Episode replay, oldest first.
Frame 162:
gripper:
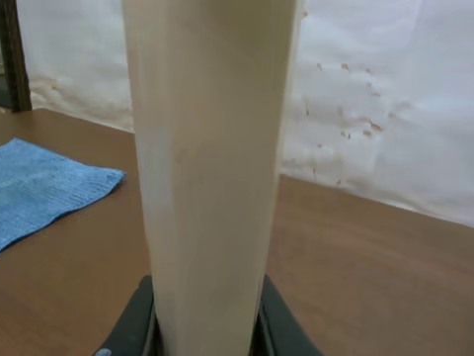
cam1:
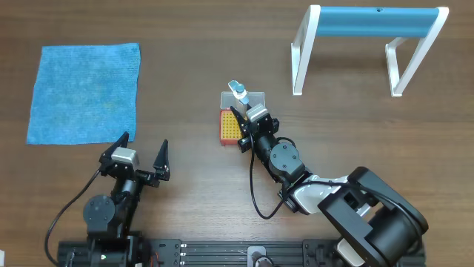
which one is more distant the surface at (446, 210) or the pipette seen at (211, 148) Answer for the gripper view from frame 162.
the surface at (446, 210)
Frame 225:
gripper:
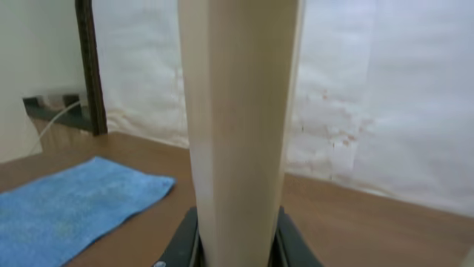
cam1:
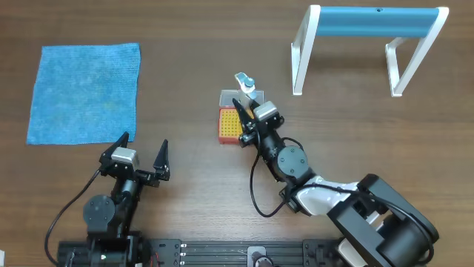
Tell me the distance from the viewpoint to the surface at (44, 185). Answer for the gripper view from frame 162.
approximately 17.9 inches
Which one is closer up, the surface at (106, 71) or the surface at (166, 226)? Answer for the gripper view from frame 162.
the surface at (166, 226)
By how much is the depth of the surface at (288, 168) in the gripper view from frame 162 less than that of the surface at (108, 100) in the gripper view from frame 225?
12.7 inches
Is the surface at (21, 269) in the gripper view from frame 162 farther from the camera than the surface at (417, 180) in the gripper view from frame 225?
no
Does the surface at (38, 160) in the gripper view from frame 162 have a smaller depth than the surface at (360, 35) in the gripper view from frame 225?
no
